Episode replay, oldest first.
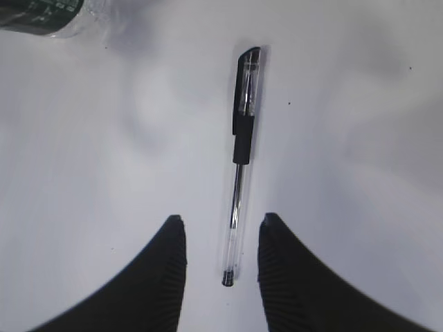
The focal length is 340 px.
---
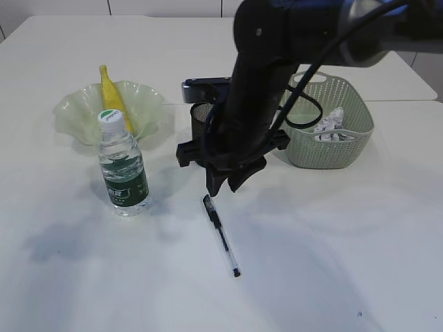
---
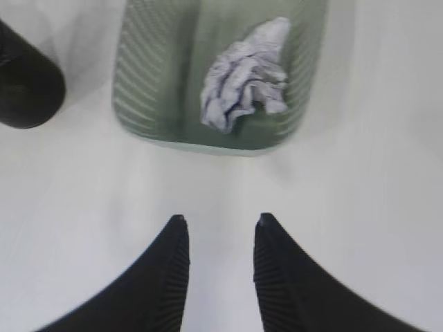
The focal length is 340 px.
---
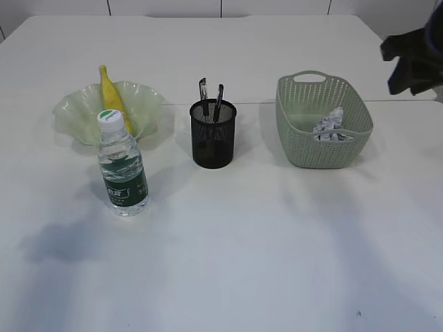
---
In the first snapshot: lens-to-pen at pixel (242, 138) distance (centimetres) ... 20.1
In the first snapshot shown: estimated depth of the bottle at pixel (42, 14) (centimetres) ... 16.9
